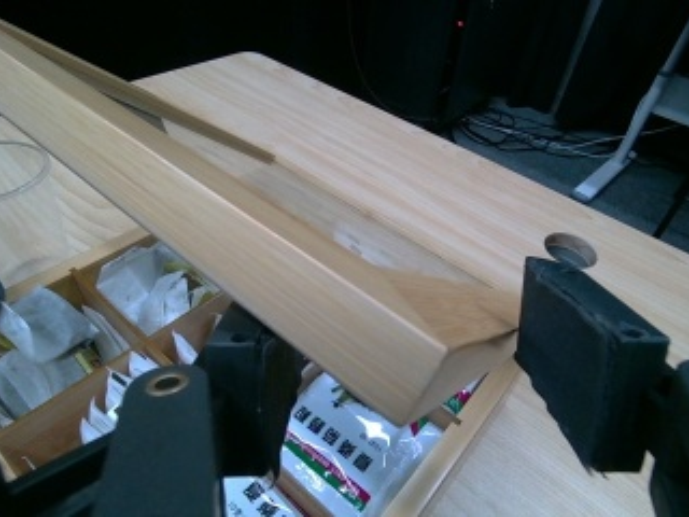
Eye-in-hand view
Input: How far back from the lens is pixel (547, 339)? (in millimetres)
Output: 84 mm
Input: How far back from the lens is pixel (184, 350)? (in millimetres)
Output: 239 mm
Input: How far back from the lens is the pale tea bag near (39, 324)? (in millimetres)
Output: 212 mm
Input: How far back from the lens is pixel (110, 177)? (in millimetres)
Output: 86 mm
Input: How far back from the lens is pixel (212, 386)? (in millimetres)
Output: 72 mm
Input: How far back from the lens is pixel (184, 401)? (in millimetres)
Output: 64 mm
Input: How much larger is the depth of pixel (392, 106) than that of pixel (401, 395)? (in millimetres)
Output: 1816 mm
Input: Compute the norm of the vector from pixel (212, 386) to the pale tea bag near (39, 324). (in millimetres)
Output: 180 mm
